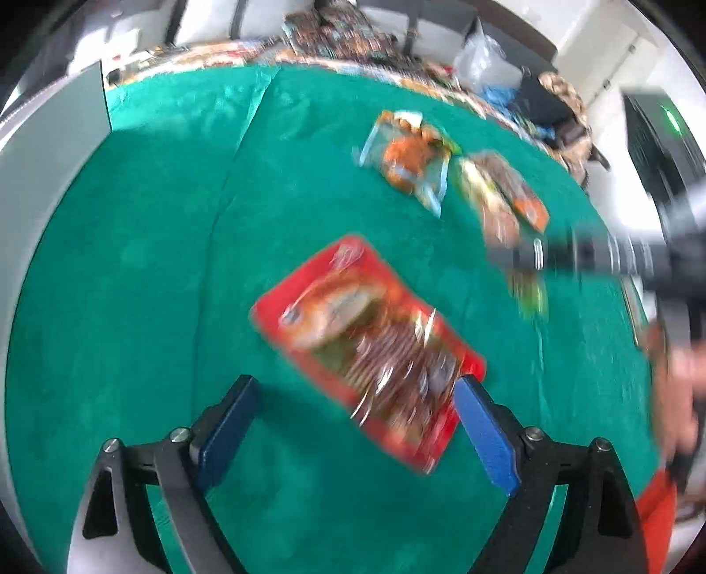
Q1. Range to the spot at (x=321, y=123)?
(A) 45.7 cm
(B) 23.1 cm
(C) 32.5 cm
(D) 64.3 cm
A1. B

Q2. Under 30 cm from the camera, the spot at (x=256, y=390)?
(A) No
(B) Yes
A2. B

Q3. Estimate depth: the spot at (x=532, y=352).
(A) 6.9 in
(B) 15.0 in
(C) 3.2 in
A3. A

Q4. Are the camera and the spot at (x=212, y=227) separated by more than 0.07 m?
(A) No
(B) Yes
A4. B

